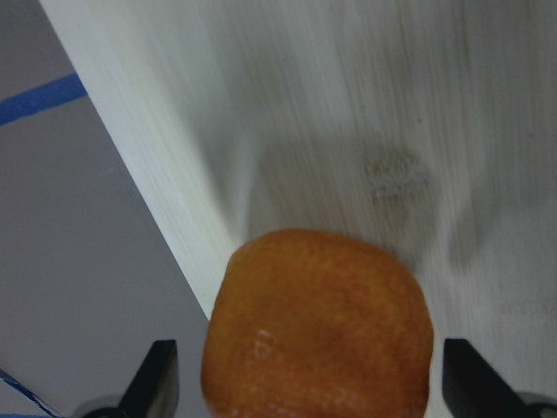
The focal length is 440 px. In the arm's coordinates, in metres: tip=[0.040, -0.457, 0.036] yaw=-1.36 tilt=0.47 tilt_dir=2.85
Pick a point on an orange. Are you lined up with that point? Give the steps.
Orange: pixel (317, 337)
Going straight down, the gripper lands at: (319, 292)
Error right in the picture ≈ 0.007 m
Error up in the picture ≈ 0.038 m, ignoring height (the point only appears below the landing spot because of the viewpoint)
Picture right, in the arm's axes = (cos(yaw), sin(yaw)) = (cos(-1.36), sin(-1.36)) = (0.209, -0.978)
Picture up, in the arm's axes = (-sin(yaw), cos(yaw)) = (0.978, 0.209)
Move = error right × picture right + error up × picture up = 0.007 × (0.209, -0.978) + 0.038 × (0.978, 0.209) = (0.039, 0.001) m
Target = tip + move = (0.040, -0.457) + (0.039, 0.001) = (0.079, -0.456) m
Distance to move = √(0.039² + 0.001²) = 0.039 m
Lined up (within 0.02 m)? 0.039 ≥ 0.02, so no
